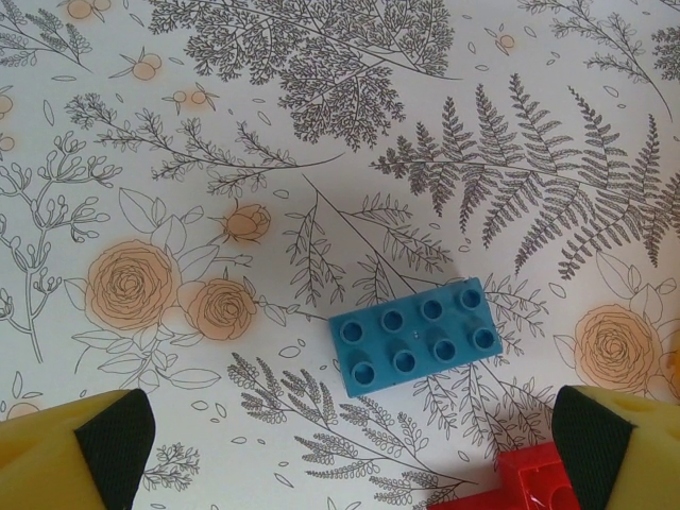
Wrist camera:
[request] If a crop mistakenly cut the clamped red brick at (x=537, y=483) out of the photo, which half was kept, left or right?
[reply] left
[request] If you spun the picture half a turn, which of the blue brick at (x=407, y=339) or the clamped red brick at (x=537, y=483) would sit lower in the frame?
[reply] the blue brick
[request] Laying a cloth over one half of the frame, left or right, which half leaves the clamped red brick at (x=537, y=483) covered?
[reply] right
